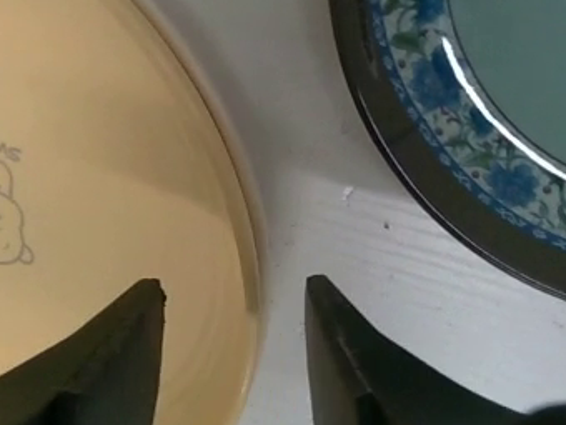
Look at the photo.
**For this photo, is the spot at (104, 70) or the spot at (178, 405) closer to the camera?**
the spot at (104, 70)

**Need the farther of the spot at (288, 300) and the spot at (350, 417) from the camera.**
the spot at (288, 300)

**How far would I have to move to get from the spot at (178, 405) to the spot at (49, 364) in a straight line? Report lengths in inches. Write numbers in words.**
four inches

